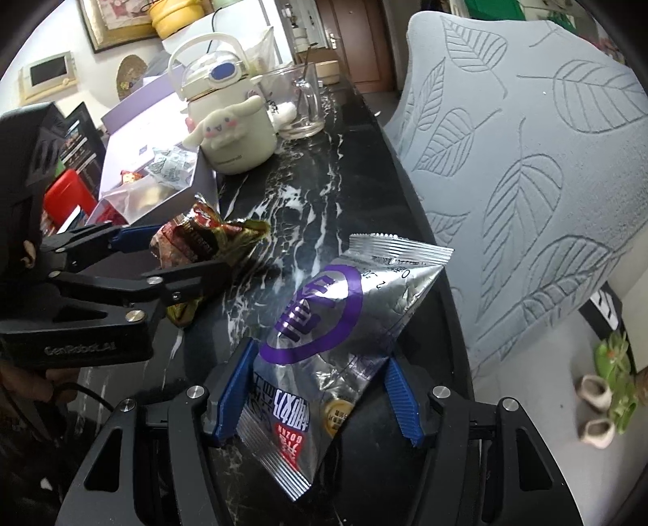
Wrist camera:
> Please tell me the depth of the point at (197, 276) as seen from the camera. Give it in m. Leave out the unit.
0.117
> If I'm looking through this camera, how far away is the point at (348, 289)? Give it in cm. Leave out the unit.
9.5
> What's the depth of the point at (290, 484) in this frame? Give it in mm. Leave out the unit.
78
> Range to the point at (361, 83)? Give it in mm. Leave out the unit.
2801
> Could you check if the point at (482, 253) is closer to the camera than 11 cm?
No.
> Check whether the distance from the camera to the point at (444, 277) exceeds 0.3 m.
No.
